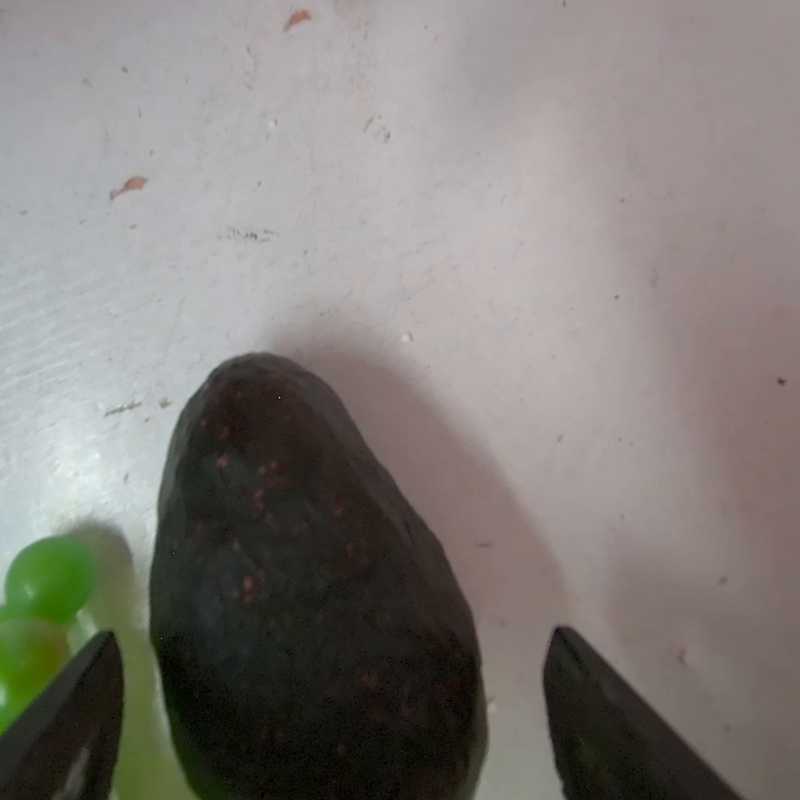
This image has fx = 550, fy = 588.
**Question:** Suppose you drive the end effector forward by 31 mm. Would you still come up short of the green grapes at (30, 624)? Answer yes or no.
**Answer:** No.

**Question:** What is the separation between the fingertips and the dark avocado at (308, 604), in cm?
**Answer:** 1.7 cm.

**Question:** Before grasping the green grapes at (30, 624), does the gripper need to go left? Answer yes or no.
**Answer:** Yes.

